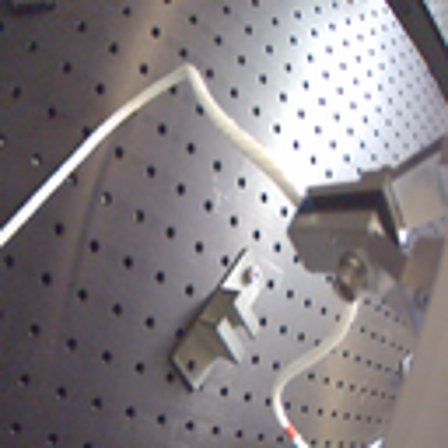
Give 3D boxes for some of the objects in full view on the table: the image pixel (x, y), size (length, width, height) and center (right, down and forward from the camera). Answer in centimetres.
metal bracket: [211, 337], [8.7, 3.2, 2.8], [0.4, 5.3, 26.1] cm

